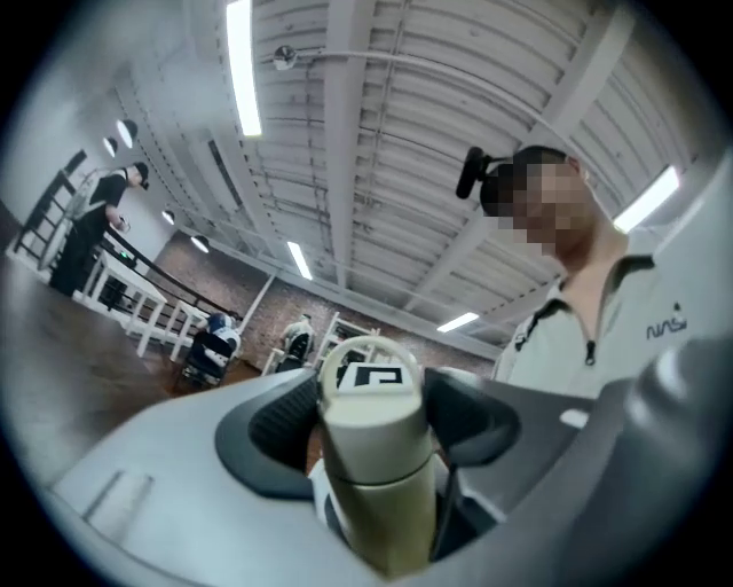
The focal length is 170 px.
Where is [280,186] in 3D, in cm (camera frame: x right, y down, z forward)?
(-132.0, -153.5, 224.1)

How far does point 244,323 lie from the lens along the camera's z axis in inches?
137.42

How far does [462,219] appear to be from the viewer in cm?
176.2

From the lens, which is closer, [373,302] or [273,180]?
[273,180]

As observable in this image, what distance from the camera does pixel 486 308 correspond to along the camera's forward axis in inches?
120.84

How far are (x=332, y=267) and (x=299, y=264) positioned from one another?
91.9 cm

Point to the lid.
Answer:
[372,414]

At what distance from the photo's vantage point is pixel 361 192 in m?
1.936

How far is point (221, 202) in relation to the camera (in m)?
2.555

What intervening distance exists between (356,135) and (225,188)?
2.457 m

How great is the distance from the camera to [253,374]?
2.923 m

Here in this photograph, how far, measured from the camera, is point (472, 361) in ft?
13.209

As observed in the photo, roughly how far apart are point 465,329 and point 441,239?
269.7 cm

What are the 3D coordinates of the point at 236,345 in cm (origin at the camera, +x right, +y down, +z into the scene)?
(-135.2, 60.4, 149.1)

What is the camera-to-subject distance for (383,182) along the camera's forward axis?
1741 mm

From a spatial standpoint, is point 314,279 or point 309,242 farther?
point 314,279

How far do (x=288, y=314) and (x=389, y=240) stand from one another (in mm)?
2912
